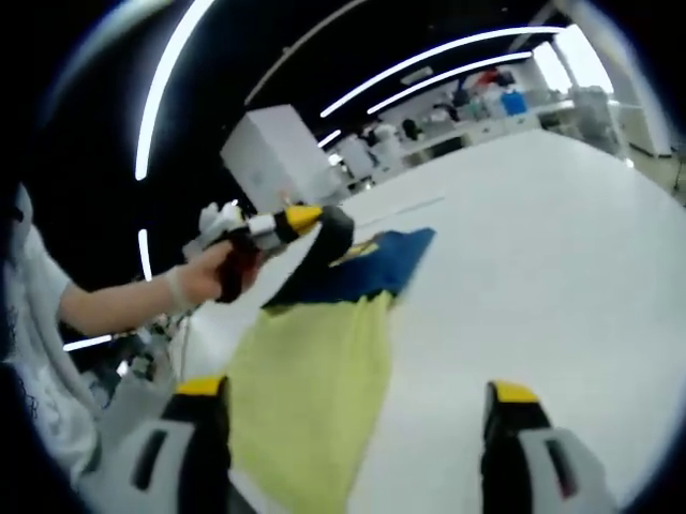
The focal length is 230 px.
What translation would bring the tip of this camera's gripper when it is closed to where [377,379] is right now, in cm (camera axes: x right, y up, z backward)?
(0.9, -3.1, -4.7)

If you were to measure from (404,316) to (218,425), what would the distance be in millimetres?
197

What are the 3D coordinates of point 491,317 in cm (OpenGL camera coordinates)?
(11.5, -3.3, -16.1)

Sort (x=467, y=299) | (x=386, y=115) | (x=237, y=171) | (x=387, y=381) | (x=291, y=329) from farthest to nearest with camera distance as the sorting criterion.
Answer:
1. (x=386, y=115)
2. (x=237, y=171)
3. (x=291, y=329)
4. (x=467, y=299)
5. (x=387, y=381)

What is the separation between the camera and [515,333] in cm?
13.5

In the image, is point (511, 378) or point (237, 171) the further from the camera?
point (237, 171)

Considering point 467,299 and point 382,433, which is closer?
point 382,433

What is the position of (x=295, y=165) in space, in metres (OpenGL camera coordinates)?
(-0.829, 1.591, -2.809)

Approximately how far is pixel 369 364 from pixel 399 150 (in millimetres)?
2690

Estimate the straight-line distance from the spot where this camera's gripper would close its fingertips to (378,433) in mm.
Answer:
59

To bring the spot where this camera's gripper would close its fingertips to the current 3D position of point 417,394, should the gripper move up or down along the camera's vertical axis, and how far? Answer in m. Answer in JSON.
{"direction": "down", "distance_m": 0.032}

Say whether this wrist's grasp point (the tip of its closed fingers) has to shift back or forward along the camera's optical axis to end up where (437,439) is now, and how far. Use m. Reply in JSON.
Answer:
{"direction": "back", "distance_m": 0.019}

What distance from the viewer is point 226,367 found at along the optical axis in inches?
13.89

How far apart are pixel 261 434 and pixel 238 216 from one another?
29.8 cm

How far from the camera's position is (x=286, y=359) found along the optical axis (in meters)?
0.271

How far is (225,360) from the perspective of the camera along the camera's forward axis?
388 millimetres

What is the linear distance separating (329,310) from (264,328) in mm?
165

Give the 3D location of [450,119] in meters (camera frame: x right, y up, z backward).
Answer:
(2.443, 4.013, -4.236)

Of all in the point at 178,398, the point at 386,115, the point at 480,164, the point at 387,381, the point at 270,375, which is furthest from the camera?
the point at 386,115

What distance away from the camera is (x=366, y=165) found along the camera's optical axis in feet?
7.874

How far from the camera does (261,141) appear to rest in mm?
2518

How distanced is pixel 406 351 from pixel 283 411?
5.53 inches

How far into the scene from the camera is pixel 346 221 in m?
0.307

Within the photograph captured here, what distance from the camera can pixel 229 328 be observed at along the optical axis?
54.6 centimetres

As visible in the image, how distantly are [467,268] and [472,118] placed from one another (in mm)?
6002

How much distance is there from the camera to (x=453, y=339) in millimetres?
168

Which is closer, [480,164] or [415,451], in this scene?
[415,451]
